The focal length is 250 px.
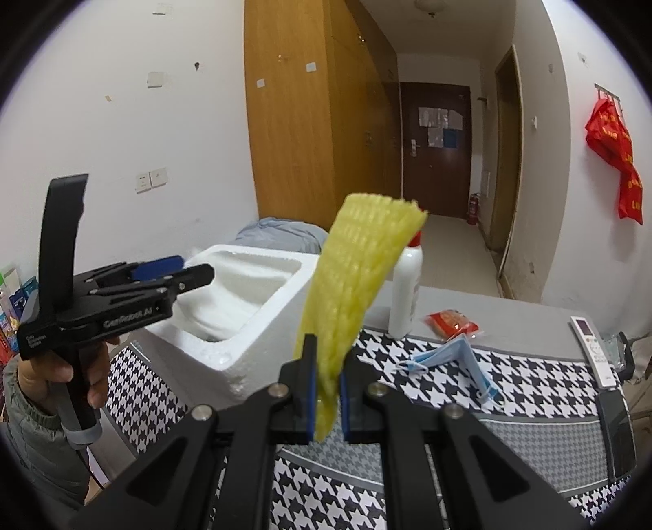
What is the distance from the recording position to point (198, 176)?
1154mm

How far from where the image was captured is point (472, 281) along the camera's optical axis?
6.122 ft

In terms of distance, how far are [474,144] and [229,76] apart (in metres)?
3.221

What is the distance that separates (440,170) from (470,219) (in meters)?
0.839

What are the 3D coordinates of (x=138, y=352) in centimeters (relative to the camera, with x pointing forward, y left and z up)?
(36.0, 35.8, -14.4)

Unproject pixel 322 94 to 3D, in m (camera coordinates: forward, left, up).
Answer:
(1.108, 0.023, 1.005)

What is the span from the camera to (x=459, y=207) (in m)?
3.275

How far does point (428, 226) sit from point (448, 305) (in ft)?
9.650

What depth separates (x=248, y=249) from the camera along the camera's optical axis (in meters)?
0.311

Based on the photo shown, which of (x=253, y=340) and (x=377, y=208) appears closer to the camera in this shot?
(x=377, y=208)

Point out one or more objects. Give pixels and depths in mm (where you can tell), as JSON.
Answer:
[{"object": "light-blue mask", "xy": [448, 354], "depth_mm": 306}, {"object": "yellow foam net sleeve", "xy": [351, 282]}, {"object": "tablecloth", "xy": [529, 383]}, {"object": "red packet", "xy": [450, 319], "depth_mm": 368}]

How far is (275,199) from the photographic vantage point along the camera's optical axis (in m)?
1.579

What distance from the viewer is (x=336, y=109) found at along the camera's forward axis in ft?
3.979

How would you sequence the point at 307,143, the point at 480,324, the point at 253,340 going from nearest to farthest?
the point at 253,340 → the point at 480,324 → the point at 307,143

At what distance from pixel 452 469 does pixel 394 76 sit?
148.49 inches

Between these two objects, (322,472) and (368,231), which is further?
(322,472)

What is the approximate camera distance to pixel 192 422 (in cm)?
5.6

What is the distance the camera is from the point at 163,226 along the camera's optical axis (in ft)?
3.371
